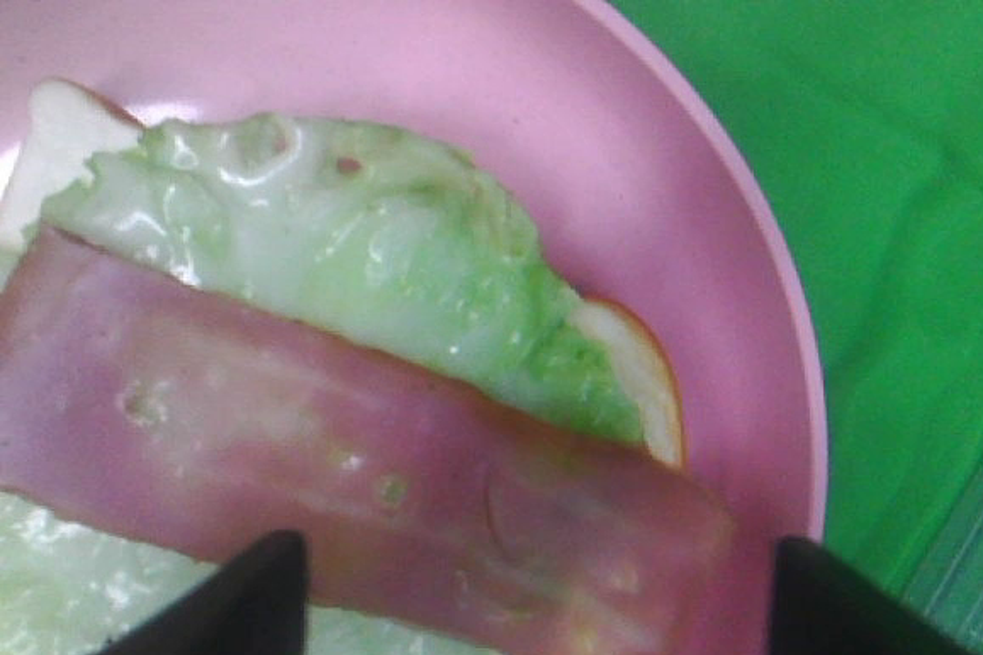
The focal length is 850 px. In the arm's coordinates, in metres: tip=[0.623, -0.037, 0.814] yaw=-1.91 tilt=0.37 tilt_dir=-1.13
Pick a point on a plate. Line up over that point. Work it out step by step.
Plate: pixel (642, 199)
Spot straight below the gripper: (493, 535)
Gap right in the image: about 0.032 m
Gap up in the image: about 0.061 m
Image right, in the arm's axes = (cos(yaw), sin(yaw)) = (cos(-1.91), sin(-1.91)) = (-0.333, -0.943)
Image up, in the arm's axes = (-sin(yaw), cos(yaw)) = (0.943, -0.333)
Move = gap right * image right + gap up * image up = 0.032 * (-0.333, -0.943) + 0.061 * (0.943, -0.333) = (0.047, -0.050) m
Goal = tip + move = (0.623, -0.037) + (0.047, -0.050) = (0.670, -0.087) m
Distance to move = sqrt(0.047^2 + (-0.050)^2) = 0.069 m
Lined up already (within 0.02 m)? 0.069 >= 0.02, so no
